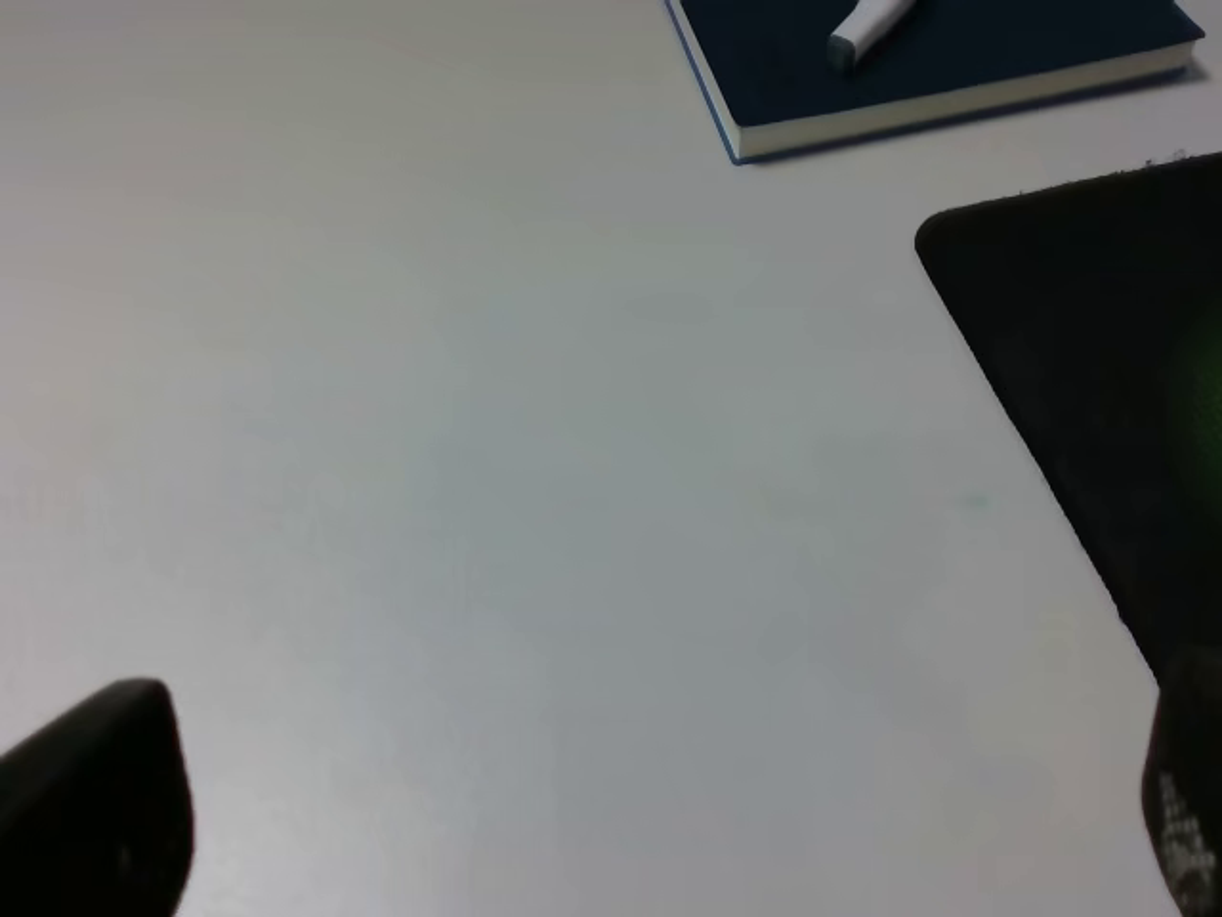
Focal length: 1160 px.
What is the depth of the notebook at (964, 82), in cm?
52.1
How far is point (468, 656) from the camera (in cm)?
38.5
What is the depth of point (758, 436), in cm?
42.9
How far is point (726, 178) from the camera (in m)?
0.499
